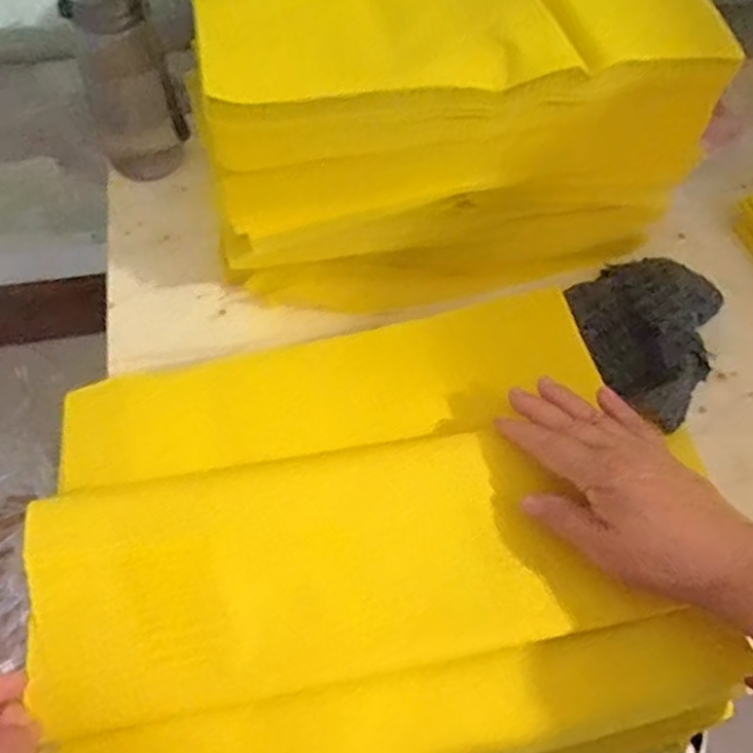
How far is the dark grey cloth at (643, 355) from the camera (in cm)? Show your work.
Edges: (660, 257), (662, 431)
Actual span ≈ 13.8 cm
Apparent span = sqrt((662 - 660)^2 + (431 - 257)^2) = 174 px
Focal length ≈ 700 px
Distance from the camera = focal length * actual span / apparent span = 700 * 13.8 / 174 = 55.5 cm
